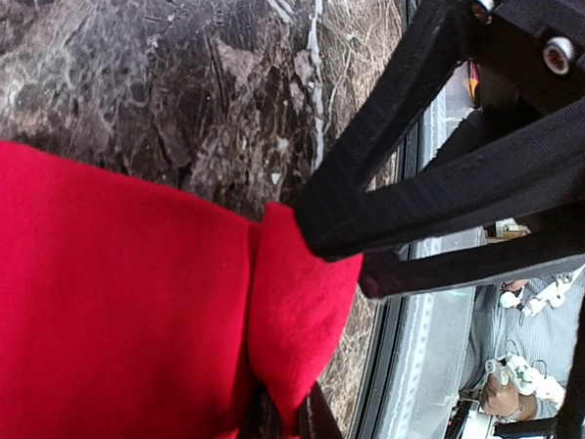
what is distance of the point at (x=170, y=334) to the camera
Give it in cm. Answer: 6.5 cm
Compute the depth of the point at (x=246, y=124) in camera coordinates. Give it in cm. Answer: 9.2 cm
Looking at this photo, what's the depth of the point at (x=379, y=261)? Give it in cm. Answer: 9.7 cm
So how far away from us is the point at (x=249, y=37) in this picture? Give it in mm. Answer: 91 mm
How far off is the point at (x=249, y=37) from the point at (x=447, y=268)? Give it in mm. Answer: 90 mm
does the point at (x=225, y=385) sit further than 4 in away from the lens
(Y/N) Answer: N
